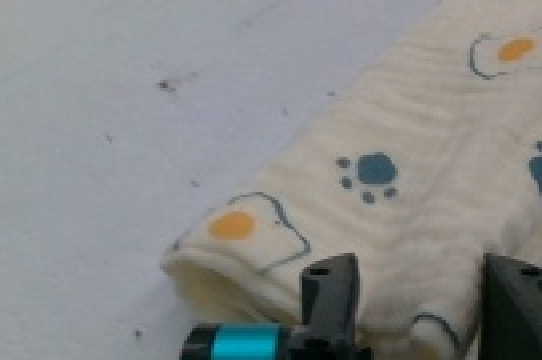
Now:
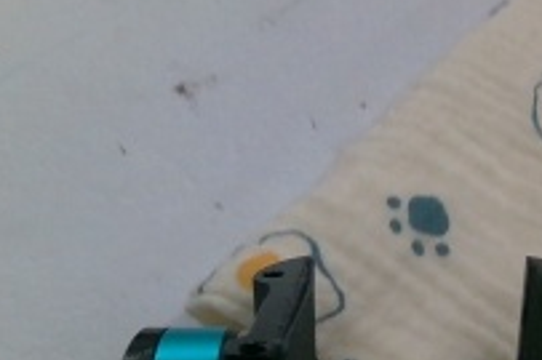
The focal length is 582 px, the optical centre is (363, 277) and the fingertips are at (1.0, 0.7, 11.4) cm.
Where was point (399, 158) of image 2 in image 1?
[348, 125]
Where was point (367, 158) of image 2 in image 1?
[320, 128]
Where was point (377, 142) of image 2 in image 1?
[329, 114]
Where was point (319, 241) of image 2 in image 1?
[280, 199]
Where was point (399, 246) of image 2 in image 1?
[350, 198]
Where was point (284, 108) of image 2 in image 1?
[257, 97]
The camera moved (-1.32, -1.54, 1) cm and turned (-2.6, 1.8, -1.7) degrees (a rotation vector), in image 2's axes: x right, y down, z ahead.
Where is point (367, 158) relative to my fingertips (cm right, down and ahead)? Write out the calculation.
In image 1: (320, 128)
Lens distortion: small
Without the rotation = (320, 128) rotated by (2.6, -1.8, 1.7) degrees = (306, 98)
Shift in x = 306 - 367 = -61 px
Pixels from centre = 306 - 363 = -57 px
Depth = (focal length * move right - pixels from centre * move ahead) / shift = (582 * (-1.32) - (-57) * 1) / (-61) = (-768.24 - (-57)) / (-61) = -711.24 / (-61) = 11.7 cm
Right of the camera = (x - centre x) * depth / focal length = (367 - 363) * 11.7 / 582 = 0.1 cm
Down from the camera = (y - centre y) * depth / focal length = (158 - 277) * 11.7 / 582 = -2.4 cm
Offset = (right, down, depth) - fingertips = (0.1, -2.4, 11.7) - (1.0, 0.7, 11.4) = (-0.9, -3.1, 0.3) cm
Is that point where the fingertips would close? no
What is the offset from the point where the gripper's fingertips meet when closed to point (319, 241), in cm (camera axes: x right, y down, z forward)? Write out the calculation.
In image 1: (280, 199)
Lens distortion: small
Without the rotation = (280, 199) rotated by (2.6, -1.8, 1.7) degrees = (263, 169)
Shift in y = 169 - 241 = -72 px
Pixels from centre = 169 - 277 = -108 px
Depth = (focal length * move down - pixels from centre * move ahead) / shift = (582 * (-1.54) - (-108) * 1) / (-72) = (-896.28 - (-108)) / (-72) = -788.28 / (-72) = 10.9 cm
Right of the camera = (x - centre x) * depth / focal length = (319 - 363) * 10.9 / 582 = -0.8 cm
Down from the camera = (y - centre y) * depth / focal length = (241 - 277) * 10.9 / 582 = -0.7 cm
Offset = (right, down, depth) - fingertips = (-0.8, -0.7, 10.9) - (1.0, 0.7, 11.4) = (-1.8, -1.4, -0.5) cm
Is that point where the fingertips would close? maybe
